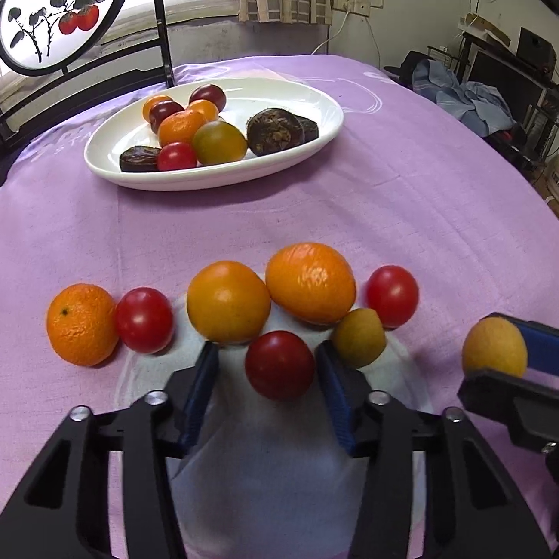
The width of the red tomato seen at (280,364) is 28 mm.
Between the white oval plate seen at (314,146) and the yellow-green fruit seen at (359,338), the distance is 130 mm.
